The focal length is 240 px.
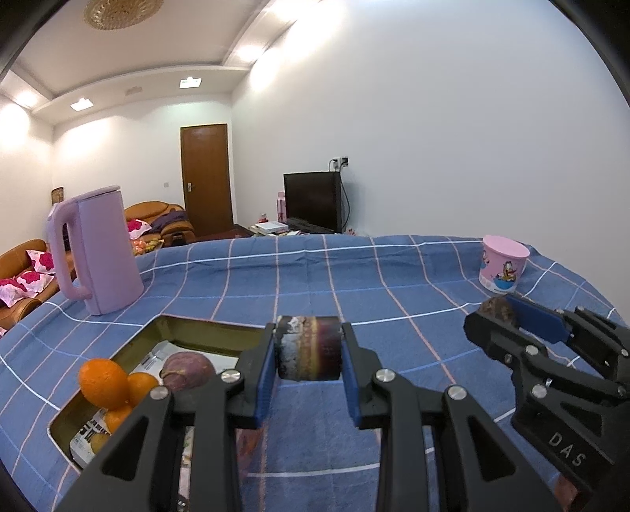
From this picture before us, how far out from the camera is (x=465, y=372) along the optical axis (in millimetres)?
190

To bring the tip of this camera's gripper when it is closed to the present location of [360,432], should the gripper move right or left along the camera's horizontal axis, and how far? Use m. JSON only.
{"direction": "right", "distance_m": 0.040}

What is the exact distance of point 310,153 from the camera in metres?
1.952

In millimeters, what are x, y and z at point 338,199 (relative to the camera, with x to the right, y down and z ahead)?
(210, -483, 1596)

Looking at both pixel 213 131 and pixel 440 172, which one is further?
pixel 213 131

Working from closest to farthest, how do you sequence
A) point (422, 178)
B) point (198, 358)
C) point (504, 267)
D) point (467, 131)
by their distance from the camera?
point (198, 358) → point (504, 267) → point (467, 131) → point (422, 178)

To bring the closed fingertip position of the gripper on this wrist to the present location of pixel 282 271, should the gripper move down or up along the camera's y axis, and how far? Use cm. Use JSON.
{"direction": "up", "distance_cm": 3.2}

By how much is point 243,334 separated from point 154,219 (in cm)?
376.4

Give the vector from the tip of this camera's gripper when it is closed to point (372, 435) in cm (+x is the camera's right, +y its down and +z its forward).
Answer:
(5.0, 9.3, 1.8)

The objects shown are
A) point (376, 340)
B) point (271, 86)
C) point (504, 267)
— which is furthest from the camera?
point (271, 86)

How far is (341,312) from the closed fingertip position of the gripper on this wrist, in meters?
0.195

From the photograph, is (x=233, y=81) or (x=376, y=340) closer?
(x=376, y=340)

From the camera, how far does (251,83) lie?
2.666 metres

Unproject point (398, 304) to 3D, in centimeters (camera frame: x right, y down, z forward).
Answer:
(13.0, 5.1, 32.9)

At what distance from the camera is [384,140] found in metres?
1.275

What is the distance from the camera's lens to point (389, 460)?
0.044 m

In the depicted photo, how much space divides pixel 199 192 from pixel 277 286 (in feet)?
13.584

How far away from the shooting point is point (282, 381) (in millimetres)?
210

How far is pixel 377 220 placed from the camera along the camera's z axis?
59.60 inches

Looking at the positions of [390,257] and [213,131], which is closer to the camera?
[390,257]

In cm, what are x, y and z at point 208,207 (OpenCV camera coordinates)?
(-180.7, -111.3, 398.6)

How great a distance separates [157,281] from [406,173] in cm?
130.8

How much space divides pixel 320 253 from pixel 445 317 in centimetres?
23.5

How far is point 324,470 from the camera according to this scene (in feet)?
0.405

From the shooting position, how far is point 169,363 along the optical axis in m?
0.164

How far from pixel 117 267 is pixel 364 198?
4.959ft

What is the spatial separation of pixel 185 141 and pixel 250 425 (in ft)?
14.883
